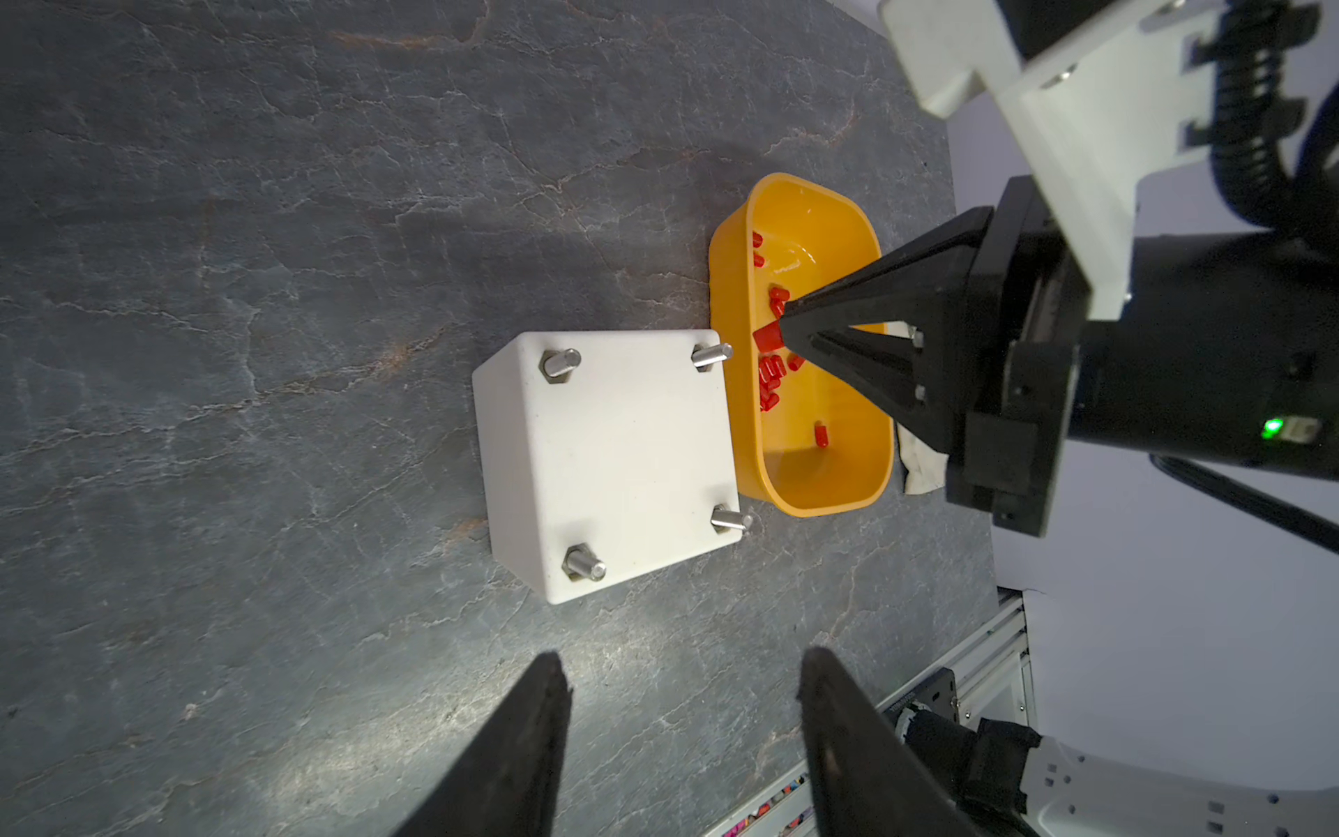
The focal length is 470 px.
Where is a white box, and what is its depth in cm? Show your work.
Location: (607, 457)
Endpoints: (592, 332), (621, 581)
Size in pixels = √((621 - 592)² + (581 - 332)²) = 251 px
True size ≈ 10.6 cm
Distance from the camera = focal length × true size / size in pixels = 470 × 10.6 / 251 = 19.8 cm
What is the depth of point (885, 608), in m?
0.50
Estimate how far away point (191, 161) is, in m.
0.22
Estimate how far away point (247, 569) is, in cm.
22.3
